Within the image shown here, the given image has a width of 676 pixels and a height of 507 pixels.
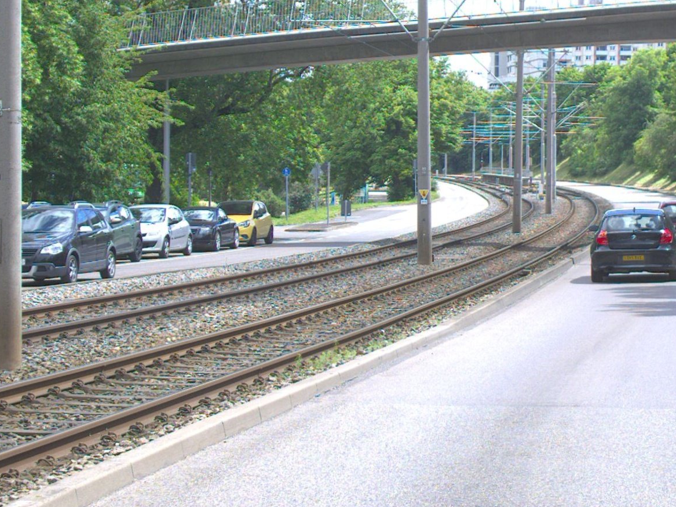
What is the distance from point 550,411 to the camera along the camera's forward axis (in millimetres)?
14495

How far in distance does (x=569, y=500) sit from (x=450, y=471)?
1249 millimetres

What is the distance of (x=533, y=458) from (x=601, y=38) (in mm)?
53889

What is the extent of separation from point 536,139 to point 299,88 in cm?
1021

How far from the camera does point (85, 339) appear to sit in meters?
22.9

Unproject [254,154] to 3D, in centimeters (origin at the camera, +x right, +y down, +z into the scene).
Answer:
(-328, -383, 7748)

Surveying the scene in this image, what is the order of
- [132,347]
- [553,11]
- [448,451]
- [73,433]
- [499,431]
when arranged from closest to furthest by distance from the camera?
[448,451]
[499,431]
[73,433]
[132,347]
[553,11]

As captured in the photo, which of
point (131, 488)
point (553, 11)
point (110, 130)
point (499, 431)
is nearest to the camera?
point (131, 488)

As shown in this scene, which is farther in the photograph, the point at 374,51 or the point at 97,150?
the point at 374,51

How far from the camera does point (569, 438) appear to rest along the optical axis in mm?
12829

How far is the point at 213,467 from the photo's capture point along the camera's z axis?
1134 centimetres

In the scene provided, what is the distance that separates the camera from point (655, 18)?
208 ft

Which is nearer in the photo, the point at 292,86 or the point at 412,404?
the point at 412,404

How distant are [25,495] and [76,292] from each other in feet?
72.7

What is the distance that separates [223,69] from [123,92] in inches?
455

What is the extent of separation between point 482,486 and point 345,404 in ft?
14.1

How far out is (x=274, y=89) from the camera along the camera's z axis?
75772mm

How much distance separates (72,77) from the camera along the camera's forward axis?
50.6 m

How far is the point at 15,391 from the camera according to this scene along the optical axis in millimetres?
15904

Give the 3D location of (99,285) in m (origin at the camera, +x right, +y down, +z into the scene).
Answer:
(-4.00, 0.53, 33.36)

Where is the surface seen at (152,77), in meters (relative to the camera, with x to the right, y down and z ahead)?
(-6.64, -6.27, 71.19)

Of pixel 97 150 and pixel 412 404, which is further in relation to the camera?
pixel 97 150

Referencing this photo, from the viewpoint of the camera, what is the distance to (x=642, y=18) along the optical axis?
63.2 metres
